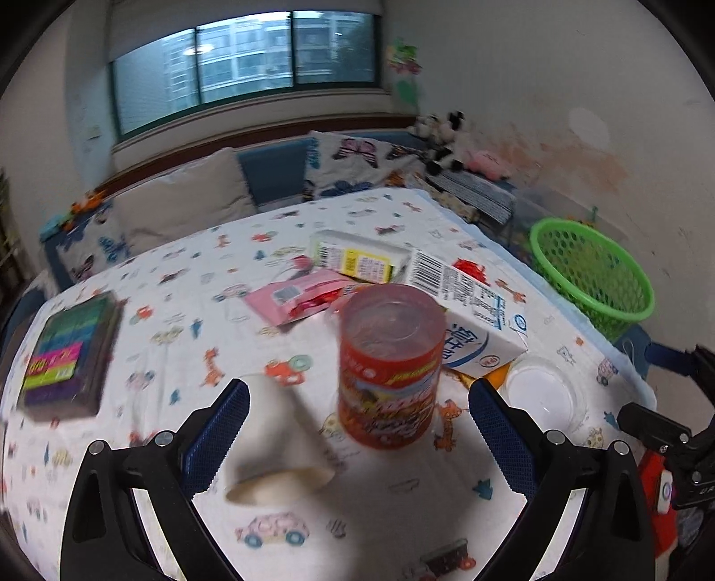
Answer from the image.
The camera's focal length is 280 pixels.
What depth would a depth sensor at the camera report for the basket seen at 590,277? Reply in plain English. About 43.1 cm from the camera.
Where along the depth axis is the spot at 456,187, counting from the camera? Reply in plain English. Somewhere near 116.7 cm.
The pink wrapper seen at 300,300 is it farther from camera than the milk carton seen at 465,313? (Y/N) Y
